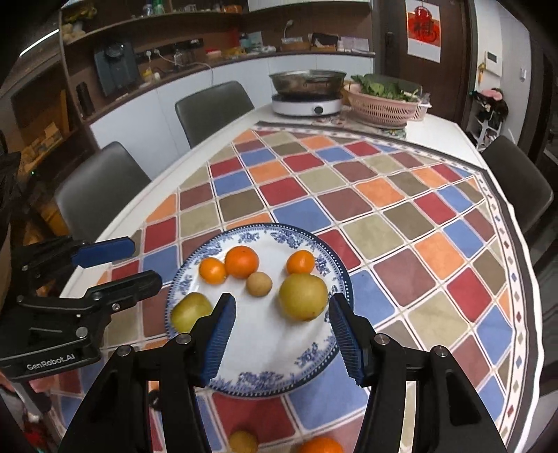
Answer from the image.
Operator: Out of the plate at (x=264, y=379) and the spot at pixel (x=434, y=109), which one is the farther away?
Robot: the spot at pixel (x=434, y=109)
Operator: which is nearer, the spot at pixel (x=434, y=146) or the spot at pixel (x=270, y=291)
Robot: the spot at pixel (x=270, y=291)
Operator: how much further back is the spot at pixel (x=173, y=283) compared to the spot at pixel (x=382, y=329)
Robot: 4.9 centimetres
Operator: Which of these is closer to the viewer: the spot at pixel (x=176, y=102) or the spot at pixel (x=462, y=193)?
Robot: the spot at pixel (x=462, y=193)
